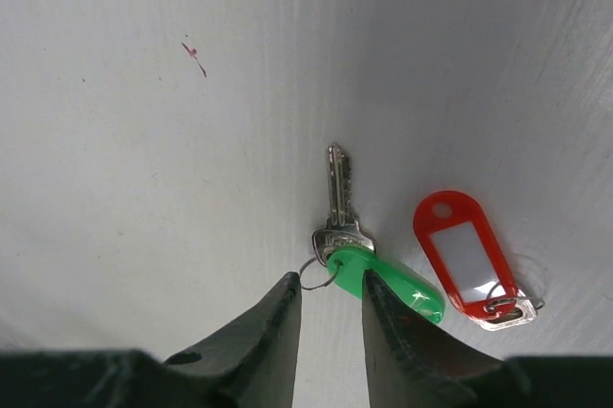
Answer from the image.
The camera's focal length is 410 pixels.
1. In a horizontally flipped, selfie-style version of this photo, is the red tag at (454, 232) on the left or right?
Left
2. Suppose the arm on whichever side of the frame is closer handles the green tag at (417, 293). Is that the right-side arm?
Yes
